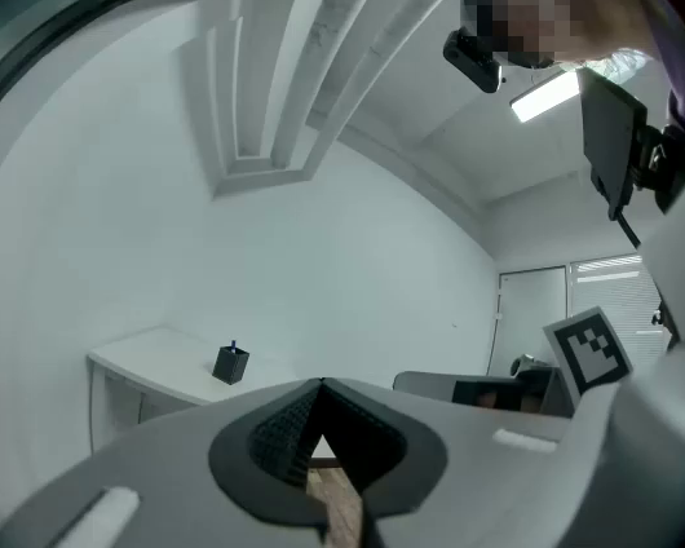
Distance of the surface at x=436, y=239 from camera < 90 centimetres? (yes/no)

No

Q: distance between the surface at x=375, y=114 and the surface at x=266, y=405? No need to be exact. Write numbers in words.

Two hundred seventy-two centimetres

How long would a straight line from the surface at x=367, y=235 to the surface at x=357, y=294 be? No need to be exact. Write numbers in words.

Forty-six centimetres

depth check: the surface at x=375, y=114 beyond the surface at x=357, y=294? (yes/no)

Yes

The surface at x=266, y=405 is less than 10 centimetres from camera, true? (yes/no)

Yes

How far away does the surface at x=367, y=235 sit from the point where this was shot? No need to be exact. Write numbers in words.

One hundred forty-eight centimetres

Report the depth value at the surface at x=313, y=246. No need to be exact. Write numbers in words.

One hundred twenty-seven centimetres

I'd like the distance from the camera to the surface at x=294, y=325. No need to be exact. Write numbers in words.

One hundred thirteen centimetres

